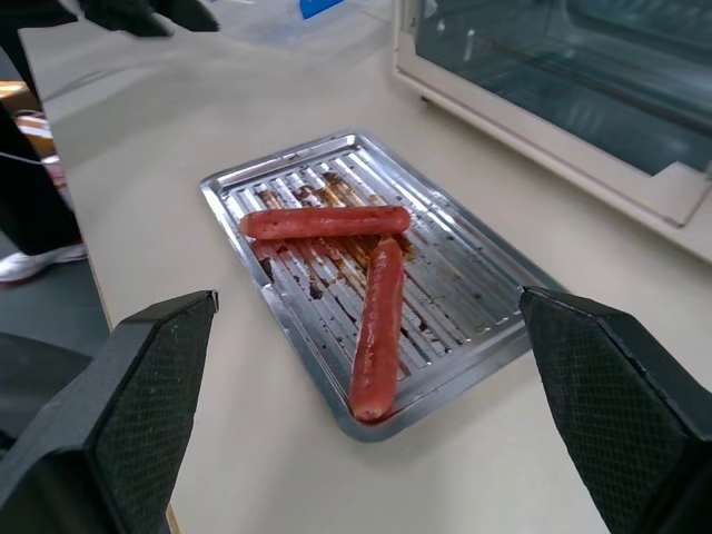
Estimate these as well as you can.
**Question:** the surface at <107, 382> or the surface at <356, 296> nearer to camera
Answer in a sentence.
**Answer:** The surface at <107, 382> is in front.

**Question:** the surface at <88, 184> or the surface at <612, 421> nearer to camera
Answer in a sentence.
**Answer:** The surface at <612, 421> is in front.

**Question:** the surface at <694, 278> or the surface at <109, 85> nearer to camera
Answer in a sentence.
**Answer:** The surface at <694, 278> is in front.

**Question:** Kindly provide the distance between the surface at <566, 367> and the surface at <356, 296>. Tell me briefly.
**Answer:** About 166 millimetres apart.

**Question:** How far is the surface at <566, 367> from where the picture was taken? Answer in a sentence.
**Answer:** The camera is 82 millimetres from the surface at <566, 367>.

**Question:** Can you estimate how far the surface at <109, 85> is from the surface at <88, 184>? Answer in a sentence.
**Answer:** It comes to 179 millimetres.

